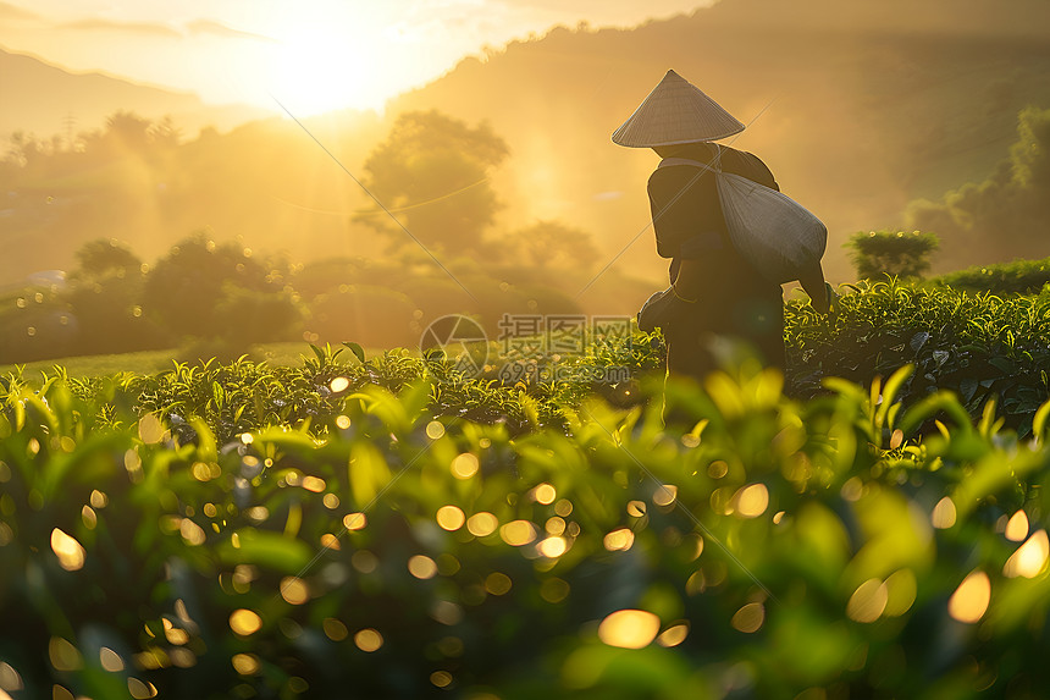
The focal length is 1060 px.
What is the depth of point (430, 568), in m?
1.950
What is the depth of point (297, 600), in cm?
194.7
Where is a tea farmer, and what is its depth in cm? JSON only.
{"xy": [706, 235], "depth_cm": 331.4}
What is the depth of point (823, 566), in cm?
181.4
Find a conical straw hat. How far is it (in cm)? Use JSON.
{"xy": [675, 117], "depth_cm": 334.4}
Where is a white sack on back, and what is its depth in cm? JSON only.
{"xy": [766, 225], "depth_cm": 327.8}
